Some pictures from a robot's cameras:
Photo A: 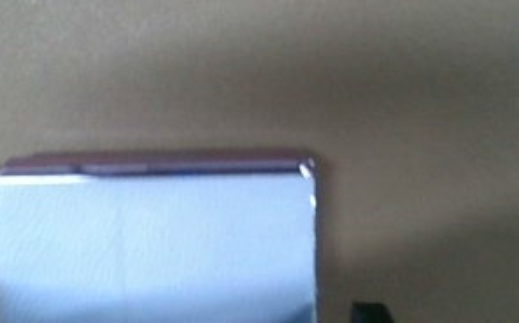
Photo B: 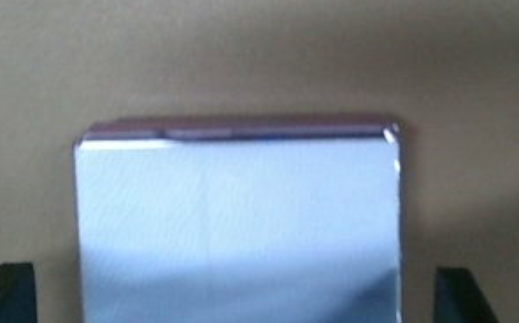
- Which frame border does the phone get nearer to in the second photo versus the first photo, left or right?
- right
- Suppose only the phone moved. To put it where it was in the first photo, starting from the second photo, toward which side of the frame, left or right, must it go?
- left
